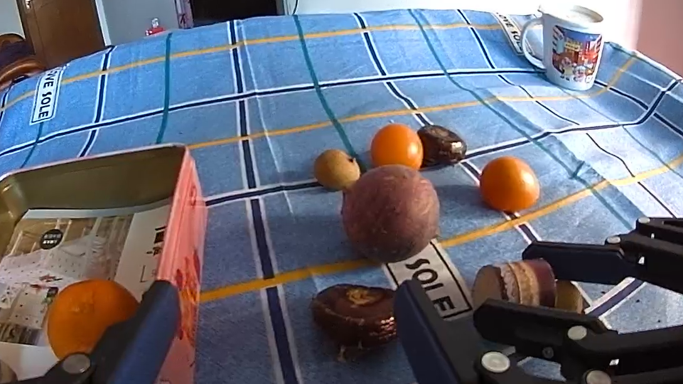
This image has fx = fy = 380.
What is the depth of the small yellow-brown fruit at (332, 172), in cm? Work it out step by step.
Physical size ≈ 2.6 cm
Endpoints: (321, 184), (349, 156)
Size in the image = √((349 − 321)² + (184 − 156)²) = 40 px
Depth = focal length × physical size / size in the image = 380 × 2.6 / 40 = 24.7 cm
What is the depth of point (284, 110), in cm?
35.3
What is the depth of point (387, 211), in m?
0.169
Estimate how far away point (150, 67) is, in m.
0.398
